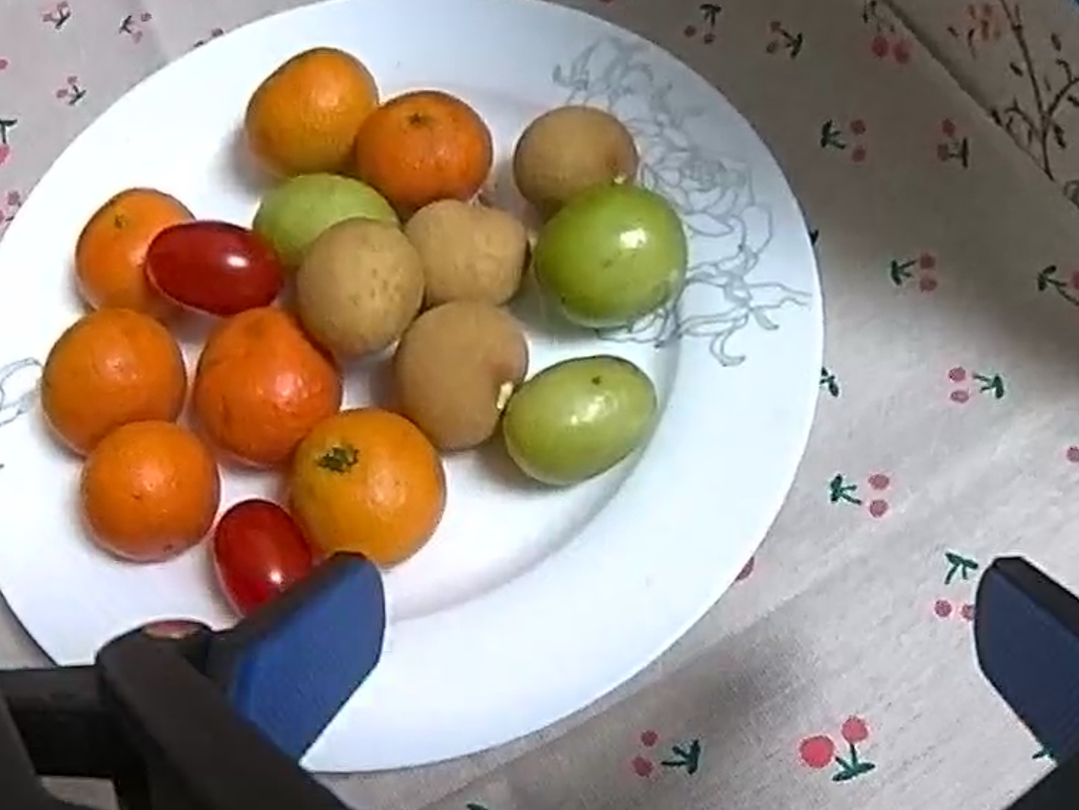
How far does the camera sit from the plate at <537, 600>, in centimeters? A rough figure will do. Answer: 20 cm
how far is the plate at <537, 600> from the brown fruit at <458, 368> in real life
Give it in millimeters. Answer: 48 mm
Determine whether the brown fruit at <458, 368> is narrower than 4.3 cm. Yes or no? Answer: Yes
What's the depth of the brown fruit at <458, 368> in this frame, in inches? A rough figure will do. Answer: 8 in
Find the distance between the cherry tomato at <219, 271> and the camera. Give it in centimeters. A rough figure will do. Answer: 21 cm
